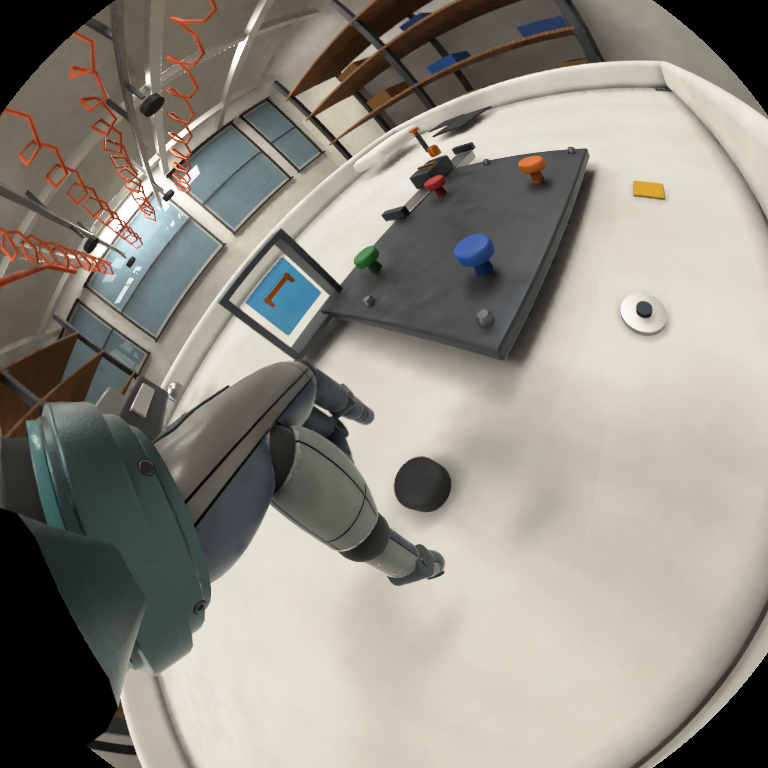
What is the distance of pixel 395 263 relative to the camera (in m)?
0.38

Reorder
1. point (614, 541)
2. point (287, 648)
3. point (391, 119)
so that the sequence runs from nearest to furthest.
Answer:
point (614, 541)
point (287, 648)
point (391, 119)

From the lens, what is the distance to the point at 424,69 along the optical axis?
2.73m

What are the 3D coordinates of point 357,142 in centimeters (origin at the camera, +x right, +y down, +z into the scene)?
(-64.6, -589.0, 510.4)

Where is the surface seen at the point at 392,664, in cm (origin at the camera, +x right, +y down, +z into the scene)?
(0.7, 22.6, 14.7)

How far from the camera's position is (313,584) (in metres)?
0.23

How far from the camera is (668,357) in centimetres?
14.0

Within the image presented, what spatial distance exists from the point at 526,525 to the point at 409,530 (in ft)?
0.31

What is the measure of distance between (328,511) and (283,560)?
10.84 inches

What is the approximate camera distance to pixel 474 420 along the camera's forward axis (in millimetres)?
231

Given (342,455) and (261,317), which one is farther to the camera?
(261,317)

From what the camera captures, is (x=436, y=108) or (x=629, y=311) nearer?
(x=629, y=311)

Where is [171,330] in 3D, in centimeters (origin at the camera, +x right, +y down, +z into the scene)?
(-528.0, -132.9, 555.4)

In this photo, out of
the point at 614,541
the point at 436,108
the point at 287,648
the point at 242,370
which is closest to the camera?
the point at 614,541

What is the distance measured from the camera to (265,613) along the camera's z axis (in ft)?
0.79

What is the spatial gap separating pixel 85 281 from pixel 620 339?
8.28 meters

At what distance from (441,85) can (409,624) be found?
6324 mm

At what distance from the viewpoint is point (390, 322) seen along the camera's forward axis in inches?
12.17

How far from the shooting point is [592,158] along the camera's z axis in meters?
0.29

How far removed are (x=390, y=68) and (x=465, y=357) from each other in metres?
6.55

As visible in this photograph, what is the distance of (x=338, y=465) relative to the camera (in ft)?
0.28

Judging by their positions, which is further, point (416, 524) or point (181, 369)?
point (181, 369)

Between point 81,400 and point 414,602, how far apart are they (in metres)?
5.50
